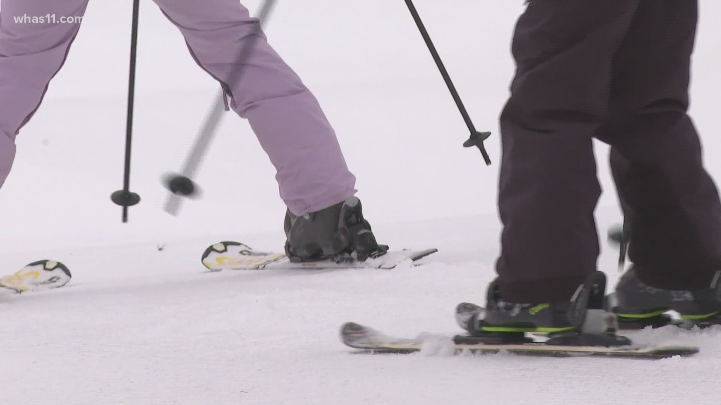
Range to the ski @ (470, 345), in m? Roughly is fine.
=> 3.59
